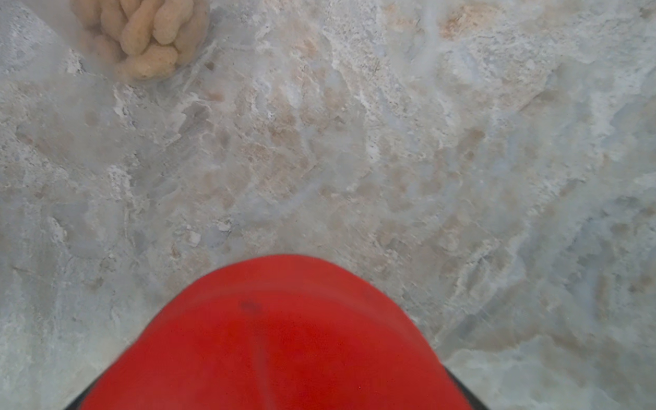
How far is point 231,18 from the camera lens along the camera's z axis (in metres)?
0.19

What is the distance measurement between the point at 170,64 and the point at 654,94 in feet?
0.83

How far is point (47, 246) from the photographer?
0.17 m

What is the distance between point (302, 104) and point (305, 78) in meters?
0.01

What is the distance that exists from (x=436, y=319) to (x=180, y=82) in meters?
0.18

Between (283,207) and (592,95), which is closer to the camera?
(283,207)

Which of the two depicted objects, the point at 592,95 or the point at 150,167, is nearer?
the point at 150,167

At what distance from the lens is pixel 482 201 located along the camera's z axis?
0.631 feet

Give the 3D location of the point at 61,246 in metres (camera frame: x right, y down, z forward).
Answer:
(-0.141, 0.021, 0.170)

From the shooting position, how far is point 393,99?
0.19 meters

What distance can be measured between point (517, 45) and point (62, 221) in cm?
26.3

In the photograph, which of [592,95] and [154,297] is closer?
[154,297]

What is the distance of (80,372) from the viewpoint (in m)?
0.17

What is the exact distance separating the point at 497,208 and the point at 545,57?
0.08 metres

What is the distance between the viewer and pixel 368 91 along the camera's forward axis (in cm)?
19.4

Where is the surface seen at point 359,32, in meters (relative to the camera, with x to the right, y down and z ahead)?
(0.017, -0.091, 0.197)

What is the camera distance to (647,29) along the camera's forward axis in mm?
210

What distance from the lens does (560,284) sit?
19.2 cm

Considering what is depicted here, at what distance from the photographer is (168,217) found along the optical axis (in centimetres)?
17.7

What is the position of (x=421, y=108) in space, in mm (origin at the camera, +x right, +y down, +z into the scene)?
(49, -49, 195)

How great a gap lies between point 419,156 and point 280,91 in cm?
8.2
